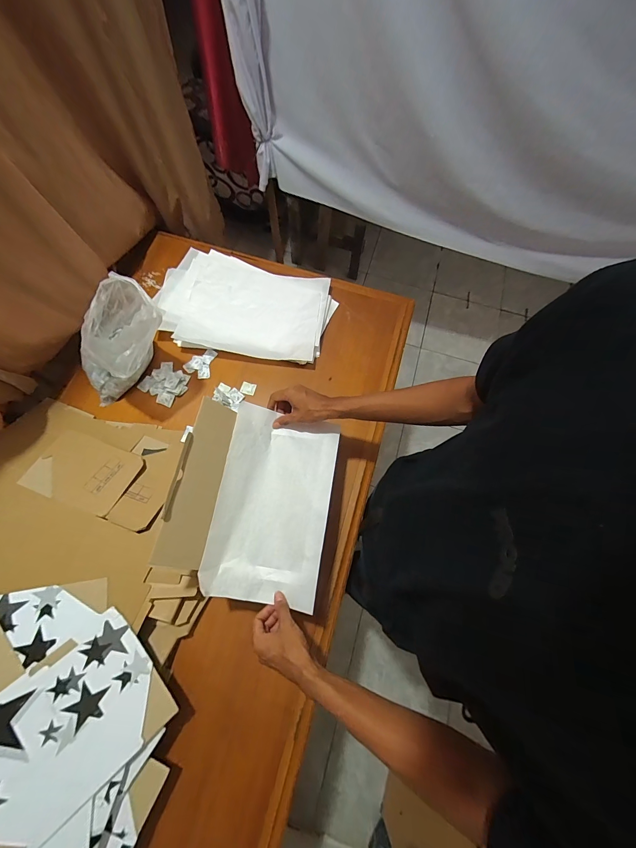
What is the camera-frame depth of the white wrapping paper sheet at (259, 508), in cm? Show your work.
Edges: (271, 410), (237, 601)
True span across the line of sight ≈ 35.2 cm
Apparent span = √((271 − 237)² + (601 − 410)²) = 194 px
Focal length ≈ 320 px
Distance from the camera = focal length × true span ÷ apparent span = 320 × 35.2 ÷ 194 = 58.1 cm
